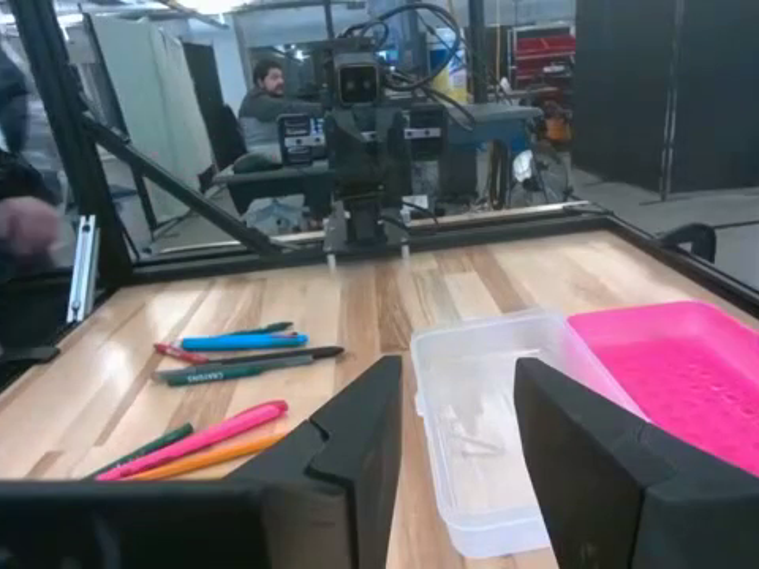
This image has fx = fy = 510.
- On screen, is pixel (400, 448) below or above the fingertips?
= below
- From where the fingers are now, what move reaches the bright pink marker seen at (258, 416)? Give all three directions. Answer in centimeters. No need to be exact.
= left by 13 / down by 18 / forward by 24
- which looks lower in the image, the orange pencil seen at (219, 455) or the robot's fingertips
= the orange pencil seen at (219, 455)
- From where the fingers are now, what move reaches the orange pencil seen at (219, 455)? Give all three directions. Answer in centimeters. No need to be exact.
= left by 15 / down by 19 / forward by 20
